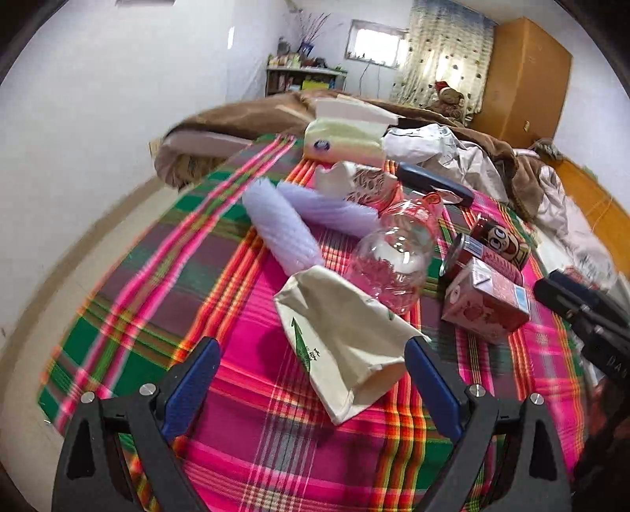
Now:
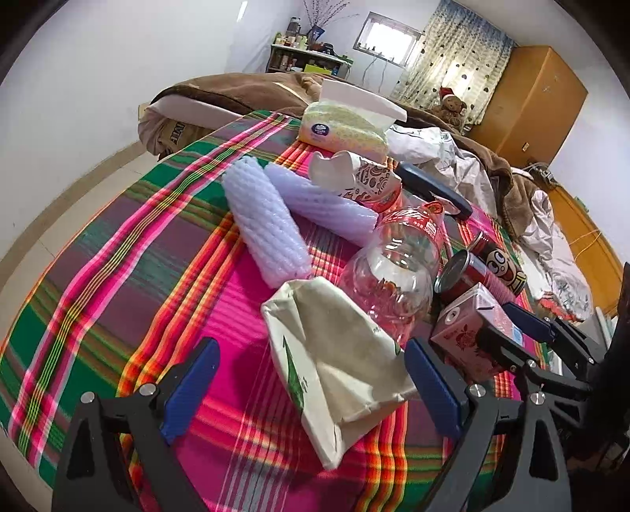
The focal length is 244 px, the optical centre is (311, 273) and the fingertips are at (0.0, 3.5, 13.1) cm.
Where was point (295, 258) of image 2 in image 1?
[309, 253]
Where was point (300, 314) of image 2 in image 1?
[306, 299]
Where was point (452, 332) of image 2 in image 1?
[458, 309]
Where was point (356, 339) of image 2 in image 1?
[354, 311]
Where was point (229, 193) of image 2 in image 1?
[250, 210]
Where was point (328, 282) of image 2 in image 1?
[326, 270]
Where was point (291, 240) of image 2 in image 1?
[304, 239]
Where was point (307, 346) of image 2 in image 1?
[314, 323]
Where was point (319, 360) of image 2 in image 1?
[330, 334]
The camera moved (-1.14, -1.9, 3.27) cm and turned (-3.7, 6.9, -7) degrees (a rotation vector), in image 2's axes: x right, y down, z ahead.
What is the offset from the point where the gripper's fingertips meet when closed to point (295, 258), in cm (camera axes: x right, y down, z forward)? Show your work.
In image 1: (309, 253)
Lens distortion: small
Corrected for the turn = (309, 253) rotated by (3.7, -6.9, 7) degrees = (283, 235)
Shift in y = 235 - 258 = -23 px
Pixels from centre = 235 - 273 = -38 px
Depth = (focal length × move down - pixels from centre × move ahead) / shift = (244 × (-1.9) - (-38) × 3.27) / (-23) = (-463.6 - (-124.26)) / (-23) = -339.34 / (-23) = 14.8 cm
Right of the camera = (x - centre x) × depth / focal length = (295 - 311) × 14.8 / 244 = -1.0 cm
Down from the camera = (y - centre y) × depth / focal length = (258 - 273) × 14.8 / 244 = -0.9 cm
From the fingertips = (right, down, depth) - fingertips = (-1.0, -0.9, 14.8) - (0.0, 3.5, 13.1) = (-1.0, -4.4, 1.7) cm
Between the fingers? no
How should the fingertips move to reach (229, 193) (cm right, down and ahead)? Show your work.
In image 1: (250, 210)
Lens distortion: too large to triangulate
Estimated depth ≈ 17.4 cm
Right of the camera ≈ -6.3 cm
Down from the camera ≈ -6.2 cm
From the fingertips = (right, down, depth) - fingertips = (-6.3, -6.2, 17.4) - (0.0, 3.5, 13.1) = (-6.3, -9.7, 4.3) cm
Between the fingers? no
